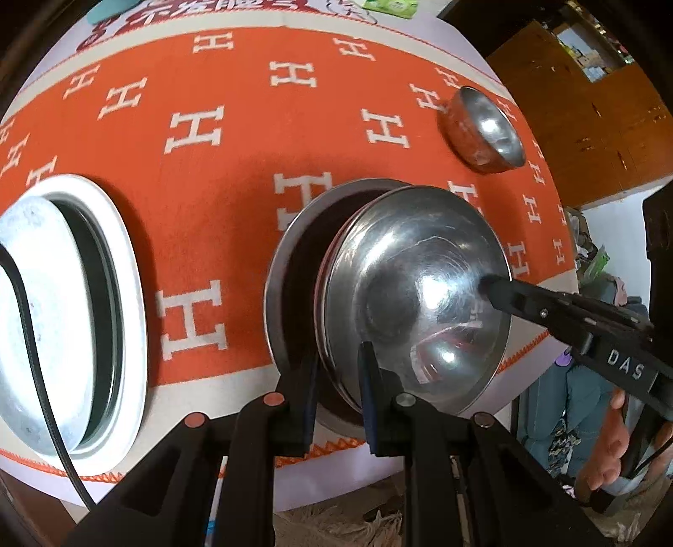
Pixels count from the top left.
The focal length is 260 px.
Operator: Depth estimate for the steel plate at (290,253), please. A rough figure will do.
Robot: 12cm
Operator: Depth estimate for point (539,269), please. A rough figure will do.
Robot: 28cm
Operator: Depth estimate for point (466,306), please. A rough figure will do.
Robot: 15cm
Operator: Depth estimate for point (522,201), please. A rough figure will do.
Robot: 29cm
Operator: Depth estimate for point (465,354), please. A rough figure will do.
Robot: 14cm
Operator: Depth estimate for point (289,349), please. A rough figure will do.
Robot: 11cm
